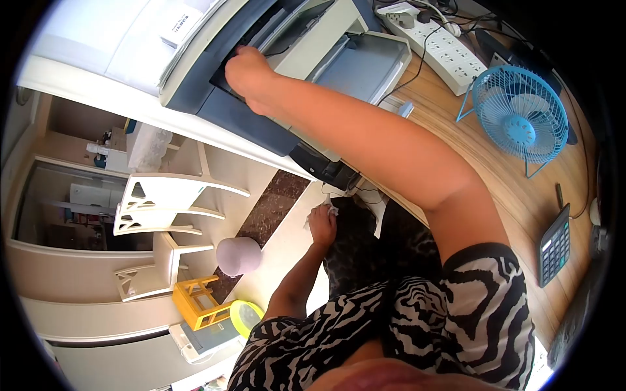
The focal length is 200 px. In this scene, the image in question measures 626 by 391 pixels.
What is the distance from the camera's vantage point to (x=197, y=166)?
123.1 cm

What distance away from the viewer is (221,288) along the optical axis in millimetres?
1559

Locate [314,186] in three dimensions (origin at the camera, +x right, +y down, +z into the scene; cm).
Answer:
(4.8, -1.8, 124.7)

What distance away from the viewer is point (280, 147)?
1.292 ft

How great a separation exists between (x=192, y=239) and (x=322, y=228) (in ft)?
6.27

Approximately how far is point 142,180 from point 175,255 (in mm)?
688

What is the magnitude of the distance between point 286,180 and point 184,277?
1595 mm

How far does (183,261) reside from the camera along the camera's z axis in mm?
1947

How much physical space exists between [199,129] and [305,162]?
0.41 metres

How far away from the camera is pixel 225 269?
119.2 cm

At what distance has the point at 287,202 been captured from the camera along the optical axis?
4.347ft

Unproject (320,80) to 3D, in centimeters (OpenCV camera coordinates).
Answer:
(3.0, -23.1, 38.0)

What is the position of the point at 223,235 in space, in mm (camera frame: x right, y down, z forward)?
(-718, 396, 1599)

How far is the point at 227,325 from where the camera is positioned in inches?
53.75

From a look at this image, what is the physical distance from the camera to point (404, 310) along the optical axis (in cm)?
21.1

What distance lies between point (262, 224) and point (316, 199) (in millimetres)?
464

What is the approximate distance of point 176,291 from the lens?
1.20 meters
